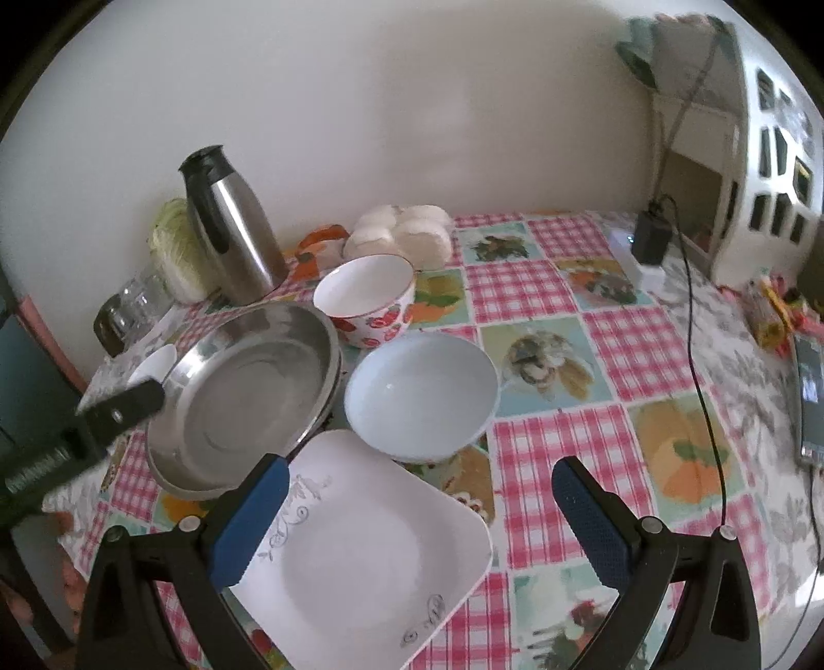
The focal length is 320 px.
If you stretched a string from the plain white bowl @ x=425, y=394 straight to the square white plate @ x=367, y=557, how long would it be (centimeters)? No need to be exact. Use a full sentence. Measured in 3D, the distance from the plain white bowl @ x=425, y=394 to the square white plate @ x=367, y=557 is 14 cm.
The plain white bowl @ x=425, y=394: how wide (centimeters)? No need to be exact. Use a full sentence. The estimated width of the plain white bowl @ x=425, y=394 is 11 cm.
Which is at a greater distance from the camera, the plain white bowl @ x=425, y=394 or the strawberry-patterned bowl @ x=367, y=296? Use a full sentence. Of the plain white bowl @ x=425, y=394 and the strawberry-patterned bowl @ x=367, y=296, the one sitting further away is the strawberry-patterned bowl.
